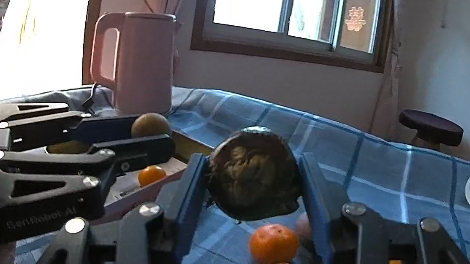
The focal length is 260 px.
The pink kettle at column 139, row 82 is placed, relative to the dark wrinkled fruit at column 254, row 181, to the left in this shot.
the depth move for the pink kettle at column 139, row 82 to reach the dark wrinkled fruit at column 254, row 181, relative to the camera, is closer
Toward the pink kettle at column 139, row 82, the dark wrinkled fruit at column 254, row 181 must move in the image in this vertical direction: up.
